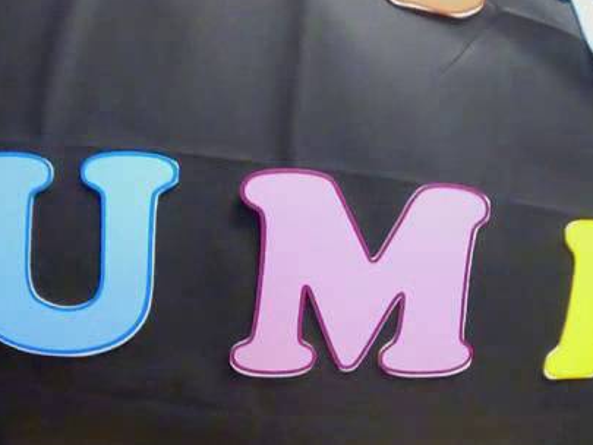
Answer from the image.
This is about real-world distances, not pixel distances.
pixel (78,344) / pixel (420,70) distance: 692 mm
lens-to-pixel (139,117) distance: 624 mm
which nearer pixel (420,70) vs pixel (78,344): pixel (78,344)
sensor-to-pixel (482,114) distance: 705 mm
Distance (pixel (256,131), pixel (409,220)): 258 mm
